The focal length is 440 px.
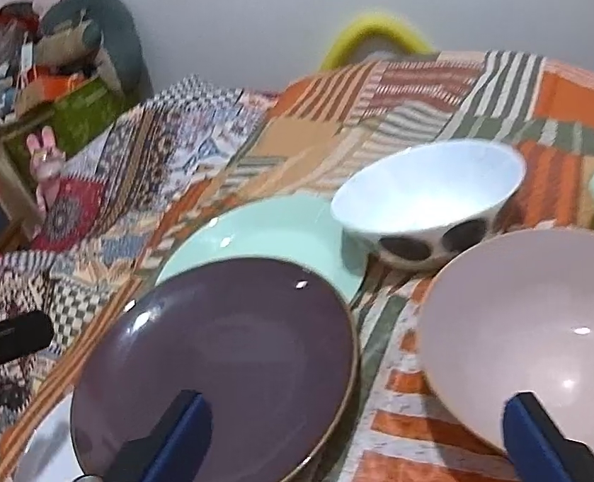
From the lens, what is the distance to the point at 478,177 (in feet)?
1.079

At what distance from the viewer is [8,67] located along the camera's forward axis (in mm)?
1434

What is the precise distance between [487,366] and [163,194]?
0.763 metres

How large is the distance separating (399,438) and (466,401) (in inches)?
2.06

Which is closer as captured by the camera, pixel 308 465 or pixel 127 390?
pixel 308 465

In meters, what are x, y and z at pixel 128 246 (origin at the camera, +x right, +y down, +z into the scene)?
(-0.293, 0.004, 0.721)

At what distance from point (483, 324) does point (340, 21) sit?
142.8 cm

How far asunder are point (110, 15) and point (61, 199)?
3.094 ft

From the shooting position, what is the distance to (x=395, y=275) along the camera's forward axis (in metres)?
0.302

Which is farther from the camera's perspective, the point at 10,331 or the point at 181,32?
the point at 181,32

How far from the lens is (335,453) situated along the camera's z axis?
207 mm

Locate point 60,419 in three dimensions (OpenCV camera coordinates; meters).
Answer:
(-0.183, 0.126, 0.275)

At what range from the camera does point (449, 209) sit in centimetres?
34.4

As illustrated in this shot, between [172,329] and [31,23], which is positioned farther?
[31,23]

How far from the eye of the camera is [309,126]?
0.700 meters

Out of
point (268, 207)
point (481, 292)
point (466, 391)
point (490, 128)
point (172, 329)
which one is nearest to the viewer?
point (466, 391)

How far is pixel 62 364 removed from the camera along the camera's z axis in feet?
1.369

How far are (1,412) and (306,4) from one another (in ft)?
4.766

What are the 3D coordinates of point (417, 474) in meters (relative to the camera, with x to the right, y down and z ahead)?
(0.057, 0.115, 0.188)

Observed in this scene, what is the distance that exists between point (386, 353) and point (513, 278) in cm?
8.5

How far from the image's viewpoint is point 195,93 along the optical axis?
975 mm

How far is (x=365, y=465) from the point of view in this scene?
7.83 inches

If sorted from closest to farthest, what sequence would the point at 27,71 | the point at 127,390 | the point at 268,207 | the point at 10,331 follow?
the point at 10,331, the point at 127,390, the point at 268,207, the point at 27,71
